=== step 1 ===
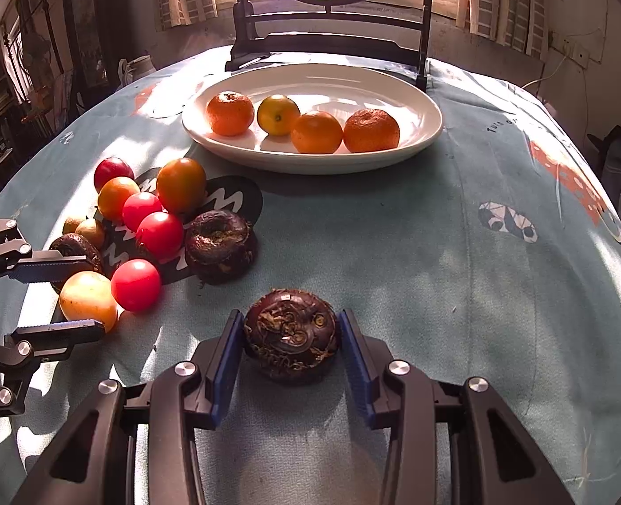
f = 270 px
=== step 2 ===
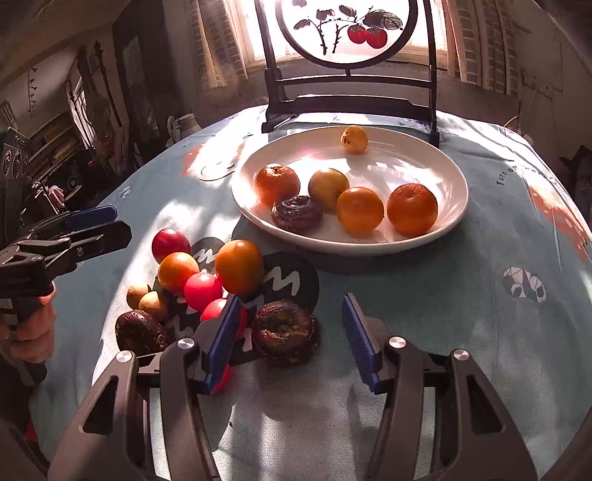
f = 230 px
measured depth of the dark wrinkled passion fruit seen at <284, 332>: 0.126 m
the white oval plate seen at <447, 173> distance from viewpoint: 0.211 m
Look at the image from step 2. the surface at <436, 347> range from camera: 0.112 m
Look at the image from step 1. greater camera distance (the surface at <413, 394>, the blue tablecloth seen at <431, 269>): the blue tablecloth seen at <431, 269>
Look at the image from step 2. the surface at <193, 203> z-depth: 0.282 m
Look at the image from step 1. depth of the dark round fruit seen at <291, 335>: 0.106 m
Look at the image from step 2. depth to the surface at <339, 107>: 0.411 m
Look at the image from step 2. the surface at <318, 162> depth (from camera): 0.292 m
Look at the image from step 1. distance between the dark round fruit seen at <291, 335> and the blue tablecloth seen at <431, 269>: 0.091 m
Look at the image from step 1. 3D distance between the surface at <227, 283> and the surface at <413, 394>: 0.113 m
